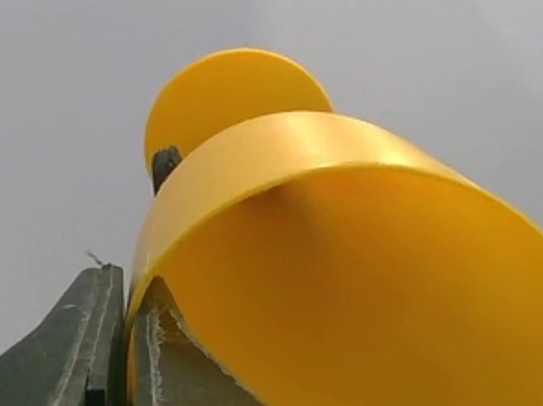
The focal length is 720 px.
The depth of the surface at 370,377 is 18.6 cm.
The picture puts the surface at 319,0 at a depth of 84.4 cm.
In this image, the surface at 328,302 is behind the surface at 337,164 by roughly 7.5 cm.
In this image, the depth of the surface at 519,15 is roughly 85.0 cm.
The surface at 337,164 lies at a distance from the surface at 328,302 of about 8.2 cm.
The surface at 102,372 appears at a camera distance of 9.2 cm.
The real-world distance between the surface at 519,15 and the surface at 319,0 is approximately 22.0 cm.
The estimated distance from the surface at 102,372 to the surface at 492,129 is 80.5 cm.
